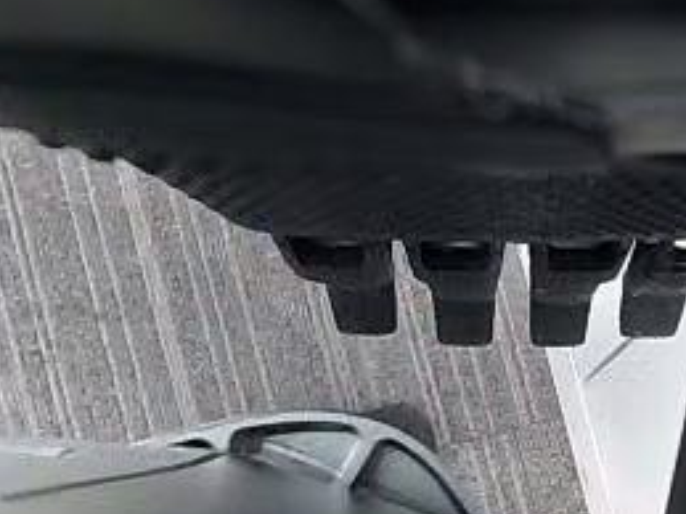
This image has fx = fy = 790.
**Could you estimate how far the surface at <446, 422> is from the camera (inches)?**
23.1 inches.

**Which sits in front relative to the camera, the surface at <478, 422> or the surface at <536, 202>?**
The surface at <536, 202>.

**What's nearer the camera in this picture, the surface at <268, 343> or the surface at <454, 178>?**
The surface at <454, 178>.

